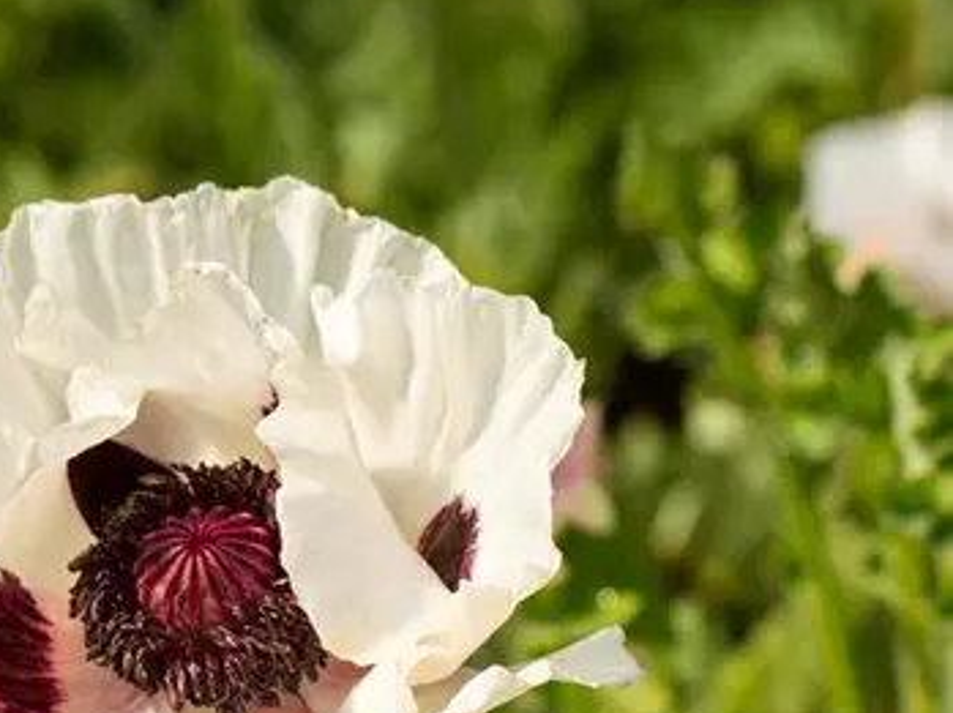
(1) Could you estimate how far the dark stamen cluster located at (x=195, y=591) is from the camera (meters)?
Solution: 0.469 meters
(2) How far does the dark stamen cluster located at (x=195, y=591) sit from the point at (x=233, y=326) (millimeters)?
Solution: 34 millimeters
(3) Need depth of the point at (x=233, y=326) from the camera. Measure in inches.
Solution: 18.5 inches
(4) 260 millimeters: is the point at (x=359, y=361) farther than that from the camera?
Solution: Yes
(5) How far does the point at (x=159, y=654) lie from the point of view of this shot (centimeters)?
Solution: 47.7 centimeters
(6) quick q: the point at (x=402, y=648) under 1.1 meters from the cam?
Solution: Yes
